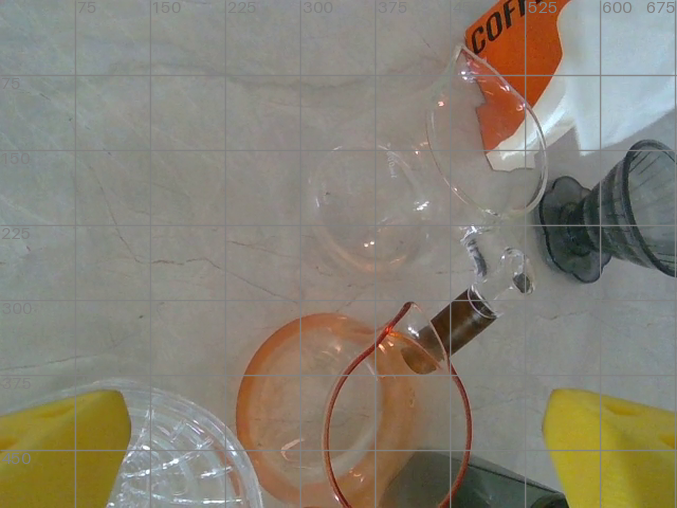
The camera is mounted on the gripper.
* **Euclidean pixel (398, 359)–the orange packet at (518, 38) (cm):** 25.5
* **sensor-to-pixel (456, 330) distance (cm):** 21.2
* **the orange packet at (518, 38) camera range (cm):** 31.1
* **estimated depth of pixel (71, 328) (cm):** 19.8
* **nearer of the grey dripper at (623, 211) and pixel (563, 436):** pixel (563, 436)
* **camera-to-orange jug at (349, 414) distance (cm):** 25.2
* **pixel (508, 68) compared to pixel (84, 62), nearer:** pixel (84, 62)
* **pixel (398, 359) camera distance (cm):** 25.8
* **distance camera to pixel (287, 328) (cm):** 24.5
